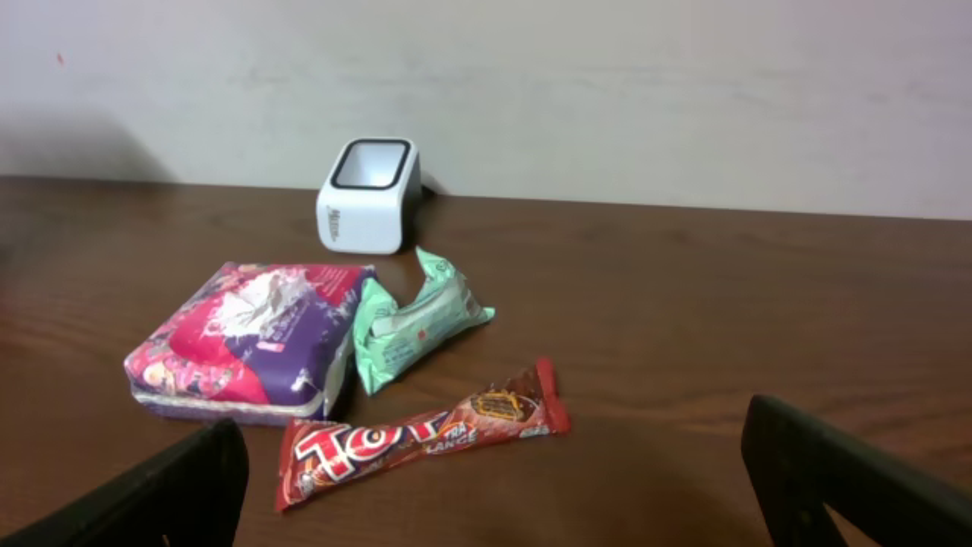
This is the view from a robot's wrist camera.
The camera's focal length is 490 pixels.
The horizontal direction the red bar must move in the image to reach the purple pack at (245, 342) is left.
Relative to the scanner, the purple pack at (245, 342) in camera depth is closer.
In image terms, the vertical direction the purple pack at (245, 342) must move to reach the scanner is up.
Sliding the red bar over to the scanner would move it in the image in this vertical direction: up.
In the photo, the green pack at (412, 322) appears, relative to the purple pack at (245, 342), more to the right.
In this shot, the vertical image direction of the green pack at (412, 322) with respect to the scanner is down.
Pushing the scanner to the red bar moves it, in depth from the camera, closer
